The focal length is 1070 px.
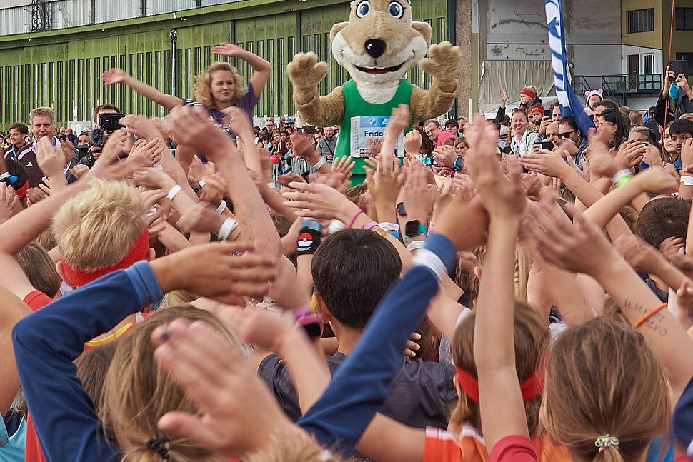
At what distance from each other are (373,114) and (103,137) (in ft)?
20.8

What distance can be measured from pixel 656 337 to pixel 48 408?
1.17 metres

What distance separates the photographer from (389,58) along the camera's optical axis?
377 inches

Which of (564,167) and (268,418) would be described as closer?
(268,418)

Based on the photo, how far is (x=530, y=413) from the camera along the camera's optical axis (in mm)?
2527

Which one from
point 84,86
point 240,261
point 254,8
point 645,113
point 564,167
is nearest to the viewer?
point 240,261

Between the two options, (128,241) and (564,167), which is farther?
(564,167)

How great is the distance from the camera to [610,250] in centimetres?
208

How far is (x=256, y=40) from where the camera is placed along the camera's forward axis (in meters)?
37.9

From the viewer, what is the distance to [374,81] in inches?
367

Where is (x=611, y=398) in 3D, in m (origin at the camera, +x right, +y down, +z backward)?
(0.47, 0.29, -1.91)

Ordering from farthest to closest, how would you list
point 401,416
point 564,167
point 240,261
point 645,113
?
point 645,113 > point 564,167 > point 401,416 > point 240,261

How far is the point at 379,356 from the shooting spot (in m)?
1.70

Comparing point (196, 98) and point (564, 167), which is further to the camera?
point (196, 98)

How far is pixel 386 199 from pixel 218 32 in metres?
36.6

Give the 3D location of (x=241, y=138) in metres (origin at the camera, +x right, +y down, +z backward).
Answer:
(-0.49, -0.44, -5.02)

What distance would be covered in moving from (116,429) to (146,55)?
41.7 m

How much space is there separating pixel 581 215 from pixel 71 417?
1.29 m

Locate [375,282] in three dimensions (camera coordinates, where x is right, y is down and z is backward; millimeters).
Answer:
(72, 126, -2678)

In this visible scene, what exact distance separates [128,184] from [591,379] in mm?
1771

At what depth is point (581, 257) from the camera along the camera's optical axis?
6.83 feet

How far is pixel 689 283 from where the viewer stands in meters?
2.75

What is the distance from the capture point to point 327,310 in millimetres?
2800
